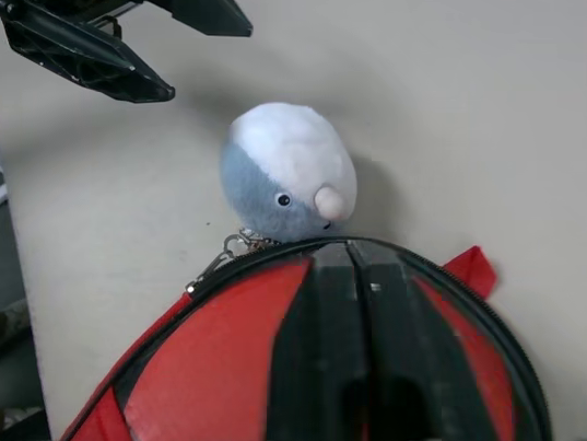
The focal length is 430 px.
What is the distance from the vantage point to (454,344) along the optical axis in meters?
0.069

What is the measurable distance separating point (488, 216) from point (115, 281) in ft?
0.718

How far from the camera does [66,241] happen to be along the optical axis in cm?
27.9

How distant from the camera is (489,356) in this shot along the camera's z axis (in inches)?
6.90

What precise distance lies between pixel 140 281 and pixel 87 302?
32mm

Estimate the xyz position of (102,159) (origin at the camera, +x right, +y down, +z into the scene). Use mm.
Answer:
(-144, -46, 325)

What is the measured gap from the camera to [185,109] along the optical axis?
34.7cm

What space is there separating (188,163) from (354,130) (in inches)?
4.72

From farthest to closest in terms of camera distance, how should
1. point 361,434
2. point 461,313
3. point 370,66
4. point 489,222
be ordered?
point 370,66
point 489,222
point 461,313
point 361,434

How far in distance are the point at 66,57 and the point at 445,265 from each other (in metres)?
0.207

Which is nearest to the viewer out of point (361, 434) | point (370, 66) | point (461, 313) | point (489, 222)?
point (361, 434)

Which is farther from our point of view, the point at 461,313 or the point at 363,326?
the point at 461,313

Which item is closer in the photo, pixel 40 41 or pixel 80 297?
pixel 40 41

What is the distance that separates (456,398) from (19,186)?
0.346m

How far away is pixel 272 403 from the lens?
62 mm

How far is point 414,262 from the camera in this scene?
0.687 ft

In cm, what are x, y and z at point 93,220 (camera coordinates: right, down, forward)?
(-13.3, 0.0, 28.8)

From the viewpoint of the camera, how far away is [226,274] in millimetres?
208

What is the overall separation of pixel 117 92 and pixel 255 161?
0.231 feet

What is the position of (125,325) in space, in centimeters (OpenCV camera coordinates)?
(-9.2, 5.7, 23.7)

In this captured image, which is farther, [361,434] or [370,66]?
[370,66]

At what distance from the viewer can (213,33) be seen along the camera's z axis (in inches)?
9.87

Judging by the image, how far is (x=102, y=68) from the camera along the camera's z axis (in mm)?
187
